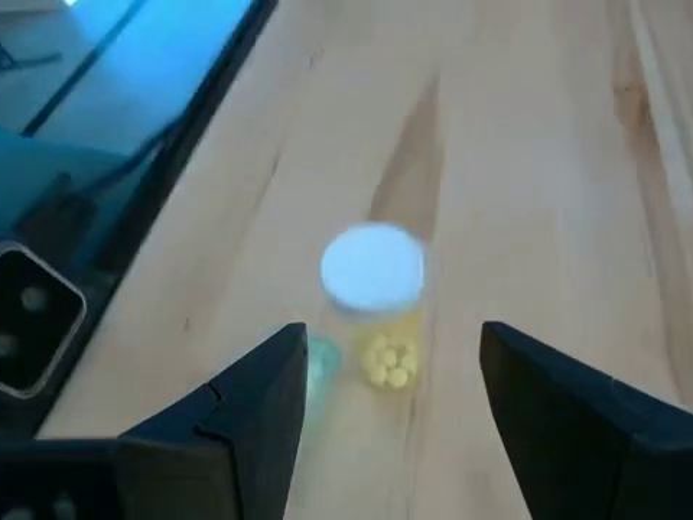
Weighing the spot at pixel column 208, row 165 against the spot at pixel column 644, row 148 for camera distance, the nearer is the spot at pixel column 644, row 148.
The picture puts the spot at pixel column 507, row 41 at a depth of 267 mm.
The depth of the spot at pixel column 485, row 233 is 192 mm.
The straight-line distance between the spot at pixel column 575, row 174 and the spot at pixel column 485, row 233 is 52 mm.
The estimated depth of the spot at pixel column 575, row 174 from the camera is 203 mm.
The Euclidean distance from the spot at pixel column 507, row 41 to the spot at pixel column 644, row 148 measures 106 mm.
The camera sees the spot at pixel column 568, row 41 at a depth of 258 mm.
